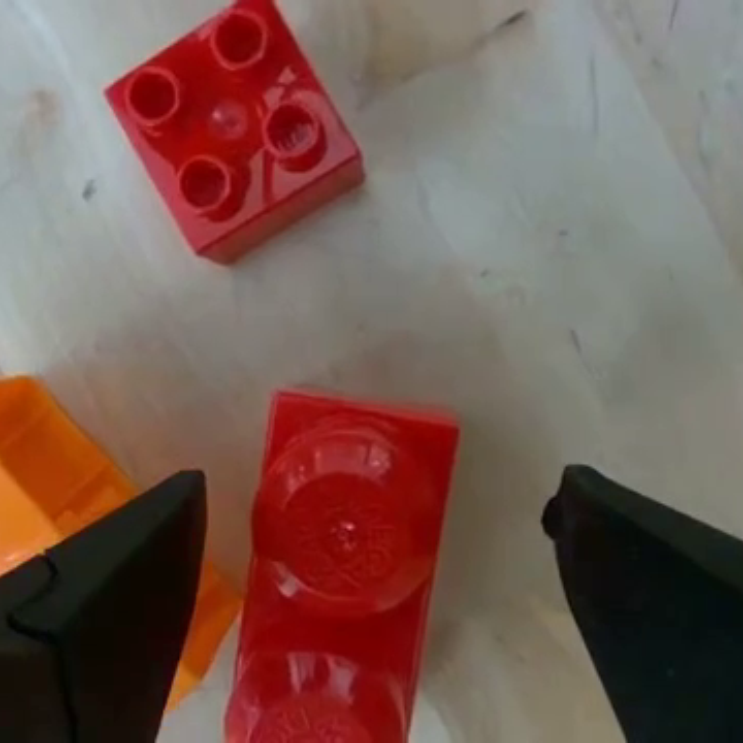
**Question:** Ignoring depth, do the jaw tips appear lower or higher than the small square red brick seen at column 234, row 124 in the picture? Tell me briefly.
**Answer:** In the picture, the jaw tips appear lower than the small square red brick seen at column 234, row 124.

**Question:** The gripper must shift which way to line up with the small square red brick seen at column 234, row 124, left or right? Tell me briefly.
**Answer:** Left!

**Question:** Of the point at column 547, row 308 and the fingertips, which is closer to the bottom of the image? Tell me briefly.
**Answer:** The fingertips are closer to the bottom edge than the point at column 547, row 308.

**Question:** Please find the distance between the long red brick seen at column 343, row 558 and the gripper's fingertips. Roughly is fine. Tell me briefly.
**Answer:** Roughly 2 cm.

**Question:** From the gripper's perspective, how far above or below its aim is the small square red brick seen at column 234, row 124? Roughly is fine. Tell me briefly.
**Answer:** About 6 cm up.

